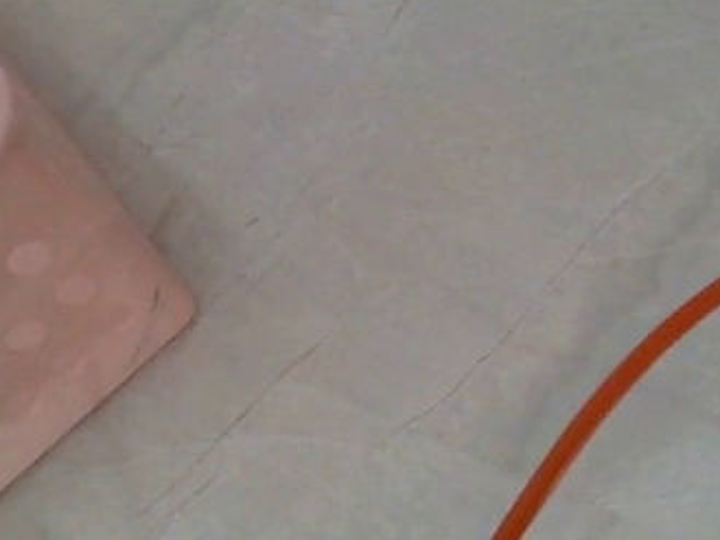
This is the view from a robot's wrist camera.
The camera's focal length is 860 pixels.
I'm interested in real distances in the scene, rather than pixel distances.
spatial distance the spot at pixel (344, 398) to the spot at pixel (699, 344): 8.0 cm
spatial distance the spot at pixel (307, 333) to the spot at pixel (121, 355): 4.6 cm
spatial distance the spot at pixel (75, 442) to the spot at pixel (351, 272): 8.4 cm
the spot at pixel (351, 272) vs the spot at pixel (692, 525) closest: the spot at pixel (692, 525)
